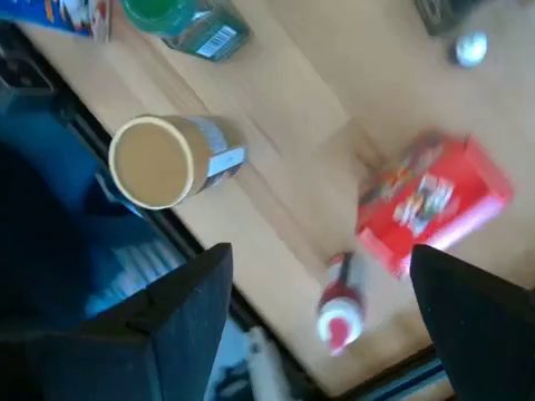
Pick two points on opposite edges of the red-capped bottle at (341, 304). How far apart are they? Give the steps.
Real size ≈ 3.1 cm
Endpoints: (319, 304), (363, 304)
Apparent size = 363 - 319 = 44 px
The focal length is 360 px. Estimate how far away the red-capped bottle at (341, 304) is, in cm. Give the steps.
Distance = focal length × real size / apparent size = 360 × 3.1 / 44 = 25.4 cm
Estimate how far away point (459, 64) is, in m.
0.274
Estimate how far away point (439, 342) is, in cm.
9.0
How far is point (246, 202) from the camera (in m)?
0.335
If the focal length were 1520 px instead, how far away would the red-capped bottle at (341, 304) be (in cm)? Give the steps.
Distance = focal length × real size / apparent size = 1520 × 3.1 / 44 = 107.1 cm
